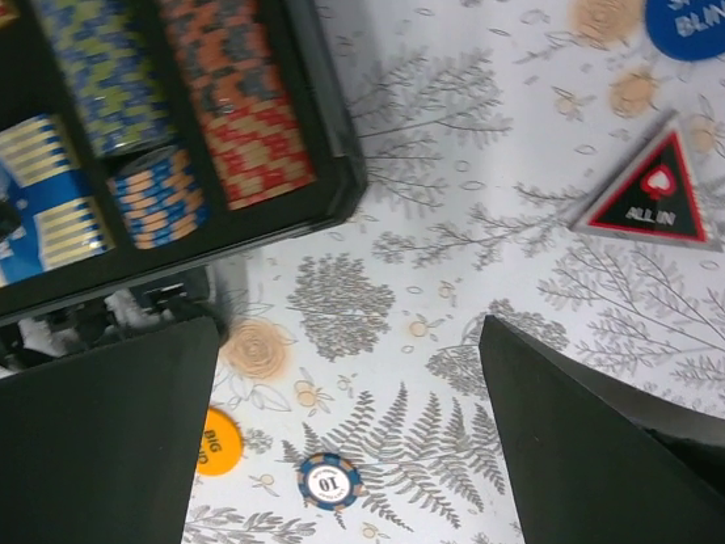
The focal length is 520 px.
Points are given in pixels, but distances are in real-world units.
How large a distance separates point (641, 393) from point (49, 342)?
343mm

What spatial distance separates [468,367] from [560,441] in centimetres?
19.6

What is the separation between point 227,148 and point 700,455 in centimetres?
18.9

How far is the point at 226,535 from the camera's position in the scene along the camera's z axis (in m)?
0.344

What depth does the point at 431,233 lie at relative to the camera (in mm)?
271

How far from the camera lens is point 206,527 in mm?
345

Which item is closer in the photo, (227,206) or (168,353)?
(168,353)

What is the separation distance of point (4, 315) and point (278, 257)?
14.4 centimetres

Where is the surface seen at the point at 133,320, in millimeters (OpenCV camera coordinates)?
(-140, 30, 310)

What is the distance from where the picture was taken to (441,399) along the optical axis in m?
0.295

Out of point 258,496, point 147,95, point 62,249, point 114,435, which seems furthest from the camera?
point 258,496

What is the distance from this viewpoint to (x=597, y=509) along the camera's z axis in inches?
3.17

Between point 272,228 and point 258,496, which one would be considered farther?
point 258,496

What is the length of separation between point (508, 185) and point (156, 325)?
218 millimetres

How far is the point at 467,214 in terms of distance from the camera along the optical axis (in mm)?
266

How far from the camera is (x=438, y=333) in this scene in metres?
0.285

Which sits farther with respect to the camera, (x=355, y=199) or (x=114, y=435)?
(x=355, y=199)

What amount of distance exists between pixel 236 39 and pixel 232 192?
0.059 metres

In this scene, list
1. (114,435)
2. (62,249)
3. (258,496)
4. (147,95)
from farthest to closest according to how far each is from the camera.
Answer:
(258,496), (62,249), (147,95), (114,435)

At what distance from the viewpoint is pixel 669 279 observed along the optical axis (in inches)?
10.24

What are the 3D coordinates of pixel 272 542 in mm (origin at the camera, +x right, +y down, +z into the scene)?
(-60, 180, 340)

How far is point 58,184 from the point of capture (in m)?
0.225

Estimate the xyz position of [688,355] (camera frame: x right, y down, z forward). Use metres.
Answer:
(0.170, 0.044, 0.268)
